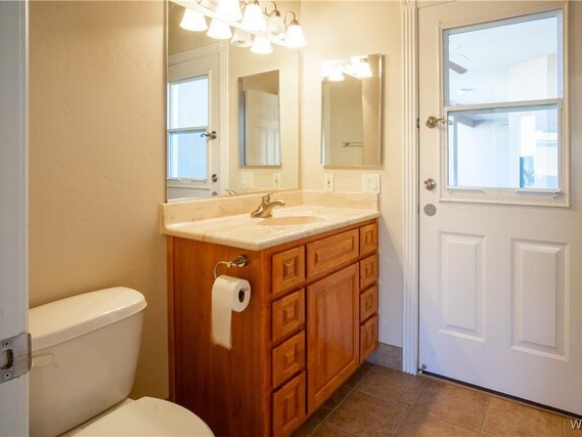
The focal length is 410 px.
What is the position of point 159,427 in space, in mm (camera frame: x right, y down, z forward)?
(-385, 609, 1196)

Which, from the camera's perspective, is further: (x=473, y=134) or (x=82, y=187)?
(x=473, y=134)

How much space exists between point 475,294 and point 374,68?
1329 millimetres

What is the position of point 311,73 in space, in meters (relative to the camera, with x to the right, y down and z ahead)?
(0.13, -0.90, 2.51)

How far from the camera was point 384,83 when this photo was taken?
7.36 ft

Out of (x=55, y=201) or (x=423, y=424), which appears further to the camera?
(x=423, y=424)

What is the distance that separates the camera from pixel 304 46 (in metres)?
2.52

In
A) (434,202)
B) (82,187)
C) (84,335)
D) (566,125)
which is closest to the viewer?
(84,335)

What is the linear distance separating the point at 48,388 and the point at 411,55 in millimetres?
2112

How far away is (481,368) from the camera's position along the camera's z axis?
2.07m

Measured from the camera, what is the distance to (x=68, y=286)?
144cm

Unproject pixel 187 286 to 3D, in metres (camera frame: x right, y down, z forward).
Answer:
(-0.42, 0.28, 1.68)

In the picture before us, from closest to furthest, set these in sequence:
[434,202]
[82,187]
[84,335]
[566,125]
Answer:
1. [84,335]
2. [82,187]
3. [566,125]
4. [434,202]

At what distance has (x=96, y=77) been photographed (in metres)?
1.49

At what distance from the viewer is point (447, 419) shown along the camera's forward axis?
1.87 meters

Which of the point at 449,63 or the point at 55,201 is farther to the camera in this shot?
the point at 449,63

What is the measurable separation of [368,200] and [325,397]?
1.08m

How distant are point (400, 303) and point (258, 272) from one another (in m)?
1.14

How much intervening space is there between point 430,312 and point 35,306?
1.82 meters

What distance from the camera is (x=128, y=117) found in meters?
1.60

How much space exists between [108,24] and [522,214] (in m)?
1.93

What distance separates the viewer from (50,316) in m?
1.23

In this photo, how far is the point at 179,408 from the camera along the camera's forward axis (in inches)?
50.9
